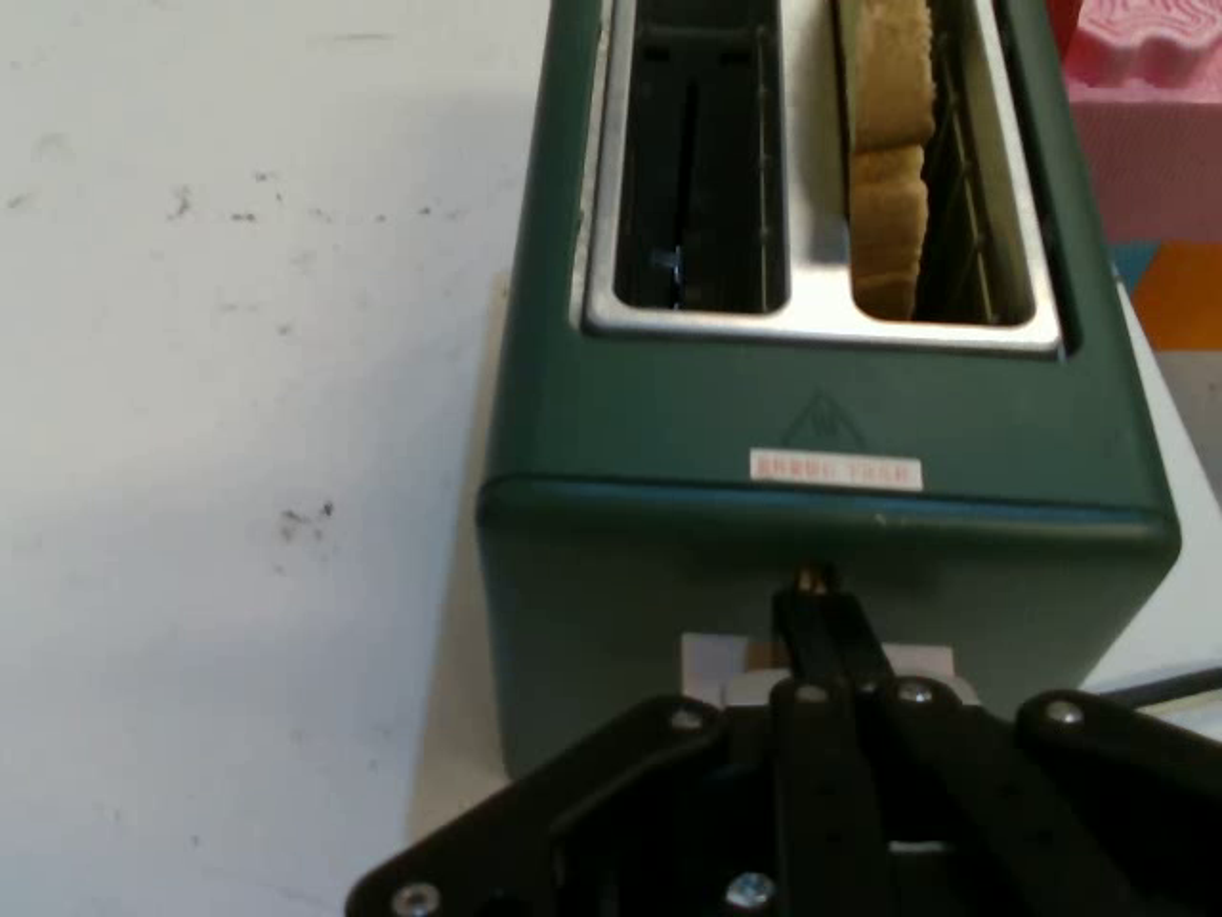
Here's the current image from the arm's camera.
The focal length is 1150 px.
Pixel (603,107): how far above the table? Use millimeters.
164 millimetres

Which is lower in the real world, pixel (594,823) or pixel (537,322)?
Pixel (537,322)

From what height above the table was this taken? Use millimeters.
341 millimetres

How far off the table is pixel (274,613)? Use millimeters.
0 millimetres

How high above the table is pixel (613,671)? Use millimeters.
106 millimetres

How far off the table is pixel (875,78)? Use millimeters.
195 millimetres

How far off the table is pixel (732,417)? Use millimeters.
170 millimetres

